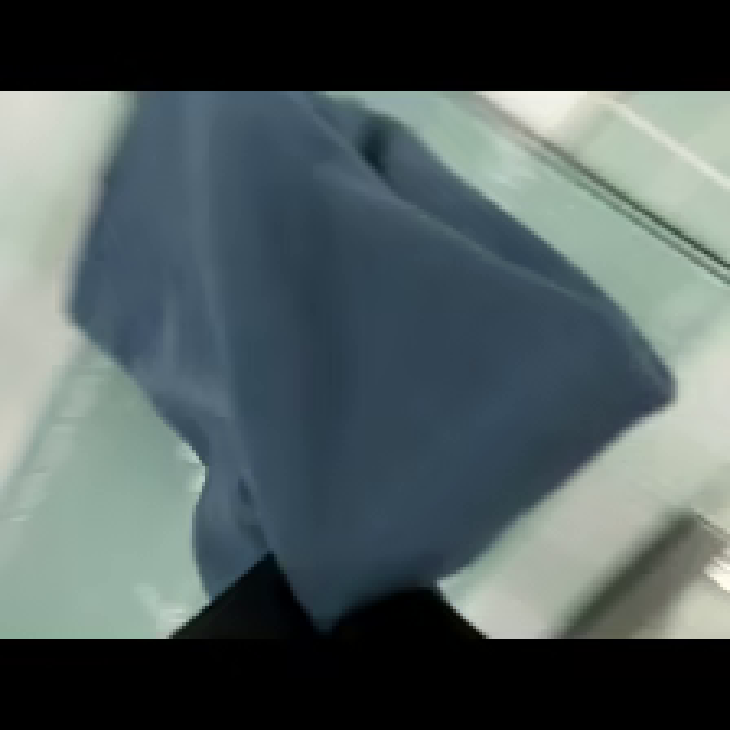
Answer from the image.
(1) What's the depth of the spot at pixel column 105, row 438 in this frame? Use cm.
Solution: around 46.8 cm
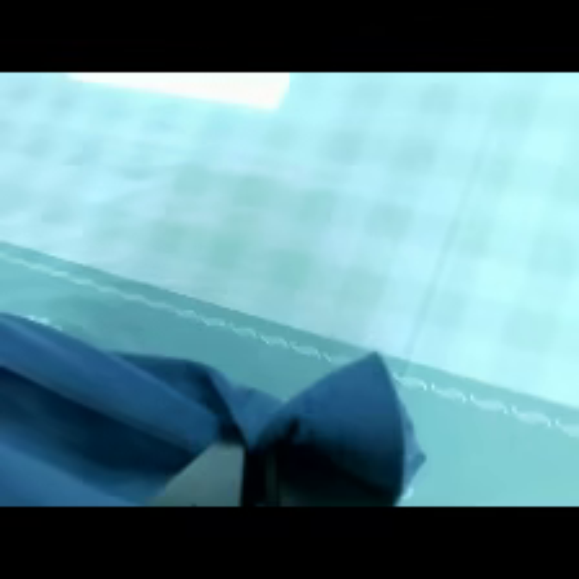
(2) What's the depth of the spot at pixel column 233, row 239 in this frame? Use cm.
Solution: around 66.8 cm
